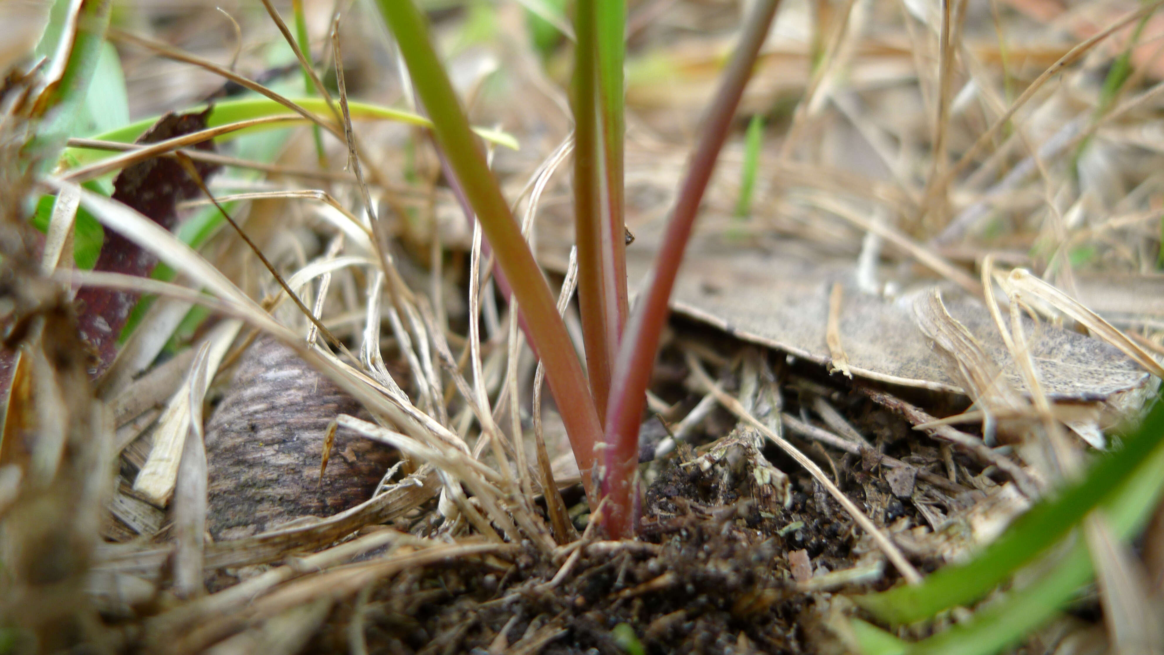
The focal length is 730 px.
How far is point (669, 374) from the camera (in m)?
0.12
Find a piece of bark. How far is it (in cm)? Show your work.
Location: (283, 447)
Endpoints: (281, 523), (285, 346)
Span in pixels = √((285 - 281)² + (523 - 346)²) = 177 px
True span ≈ 2.2 cm
Distance = focal length × true span / span in pixels = 730 × 2.2 / 177 = 9.1 cm
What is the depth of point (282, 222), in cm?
12.9
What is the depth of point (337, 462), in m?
0.09
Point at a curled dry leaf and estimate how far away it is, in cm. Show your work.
Location: (875, 323)
Endpoints: (627, 267), (1141, 386)
Span in pixels = √((1141 - 627)² + (386 - 267)²) = 528 px
True span ≈ 7.8 cm
Distance = focal length × true span / span in pixels = 730 × 7.8 / 528 = 10.8 cm
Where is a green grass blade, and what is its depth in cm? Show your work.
Location: (276, 109)
Endpoints: (67, 150), (510, 136)
Span in pixels = √((510 - 67)² + (150 - 136)²) = 443 px
True span ≈ 6.1 cm
Distance = focal length × true span / span in pixels = 730 × 6.1 / 443 = 10.1 cm
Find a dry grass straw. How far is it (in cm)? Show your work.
Location: (813, 470)
Endpoints: (687, 358), (920, 577)
Span in pixels = √((920 - 687)² + (577 - 358)²) = 320 px
True span ≈ 3.6 cm
Distance = focal length × true span / span in pixels = 730 × 3.6 / 320 = 8.2 cm
